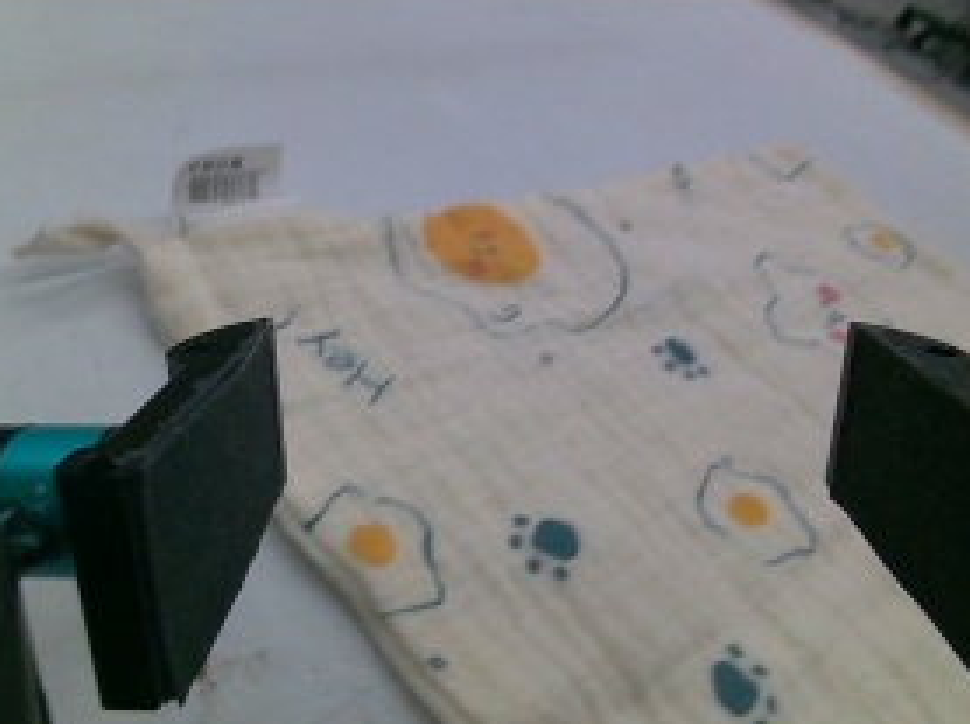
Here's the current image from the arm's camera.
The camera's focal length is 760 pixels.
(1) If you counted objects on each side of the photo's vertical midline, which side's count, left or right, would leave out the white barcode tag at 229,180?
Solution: Right.
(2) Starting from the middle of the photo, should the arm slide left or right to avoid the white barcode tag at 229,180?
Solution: Right.
